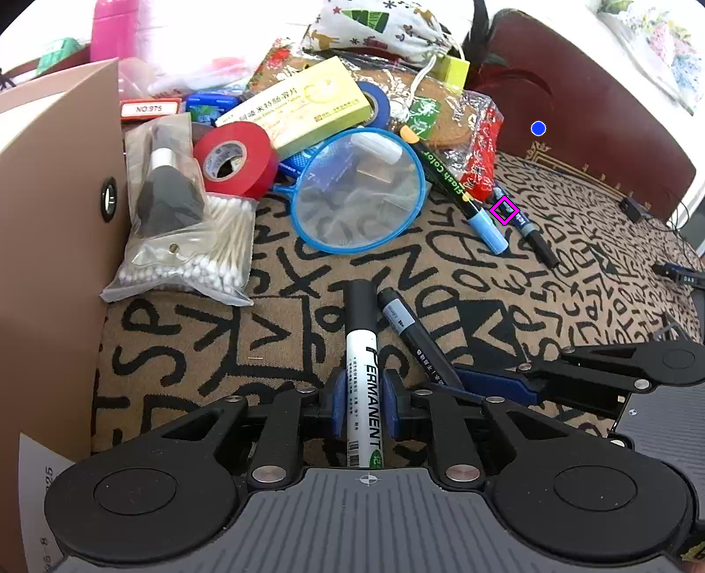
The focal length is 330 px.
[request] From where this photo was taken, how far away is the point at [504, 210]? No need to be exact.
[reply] Roughly 331 millimetres
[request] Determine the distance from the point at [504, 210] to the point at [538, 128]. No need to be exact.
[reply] Roughly 297 millimetres
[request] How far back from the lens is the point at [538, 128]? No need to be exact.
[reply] Roughly 474 millimetres
